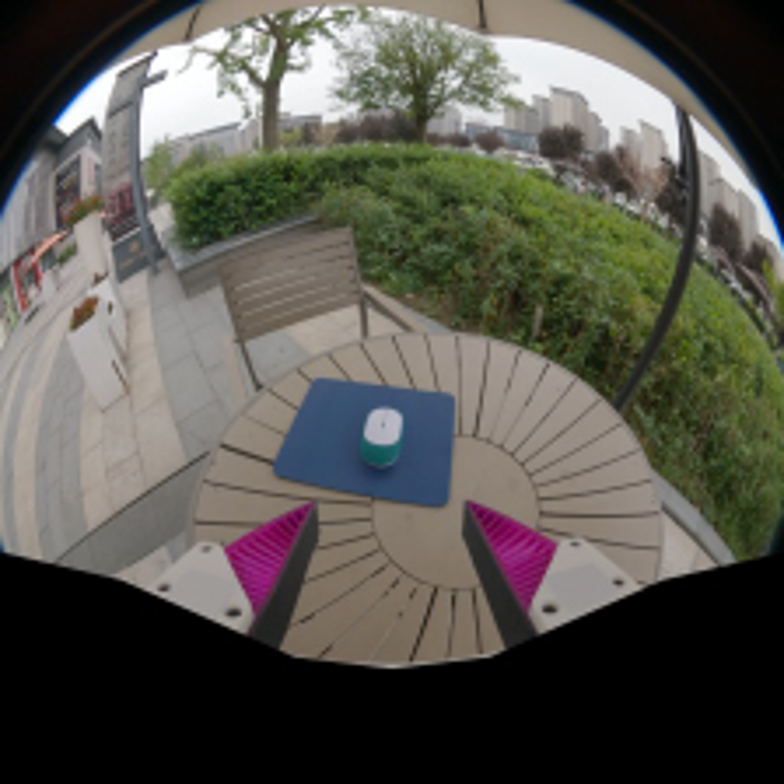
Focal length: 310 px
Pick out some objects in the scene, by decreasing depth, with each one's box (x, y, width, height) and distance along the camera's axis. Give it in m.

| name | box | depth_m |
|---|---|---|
| brown slatted chair | [217, 228, 207, 160] | 0.918 |
| blue mouse pad | [273, 378, 182, 130] | 0.453 |
| white and teal mouse | [360, 410, 42, 59] | 0.419 |

